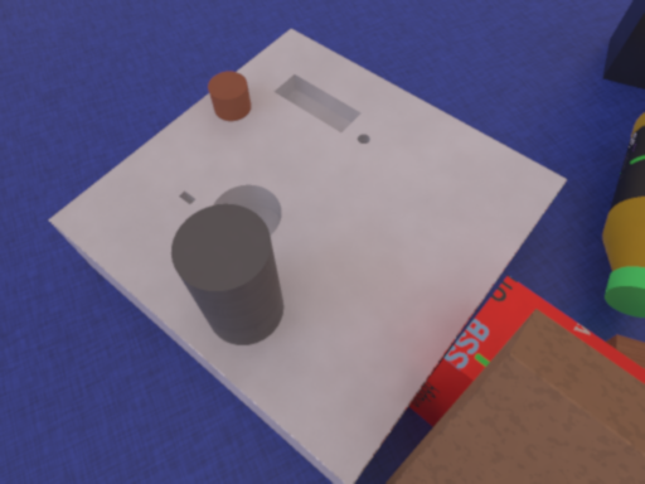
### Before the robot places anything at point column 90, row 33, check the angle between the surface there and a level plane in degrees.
0

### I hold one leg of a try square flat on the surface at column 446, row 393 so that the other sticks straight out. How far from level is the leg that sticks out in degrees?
0

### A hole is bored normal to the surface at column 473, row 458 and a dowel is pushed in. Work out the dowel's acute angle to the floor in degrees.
30

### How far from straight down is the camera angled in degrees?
29

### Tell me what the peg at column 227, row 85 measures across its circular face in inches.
1

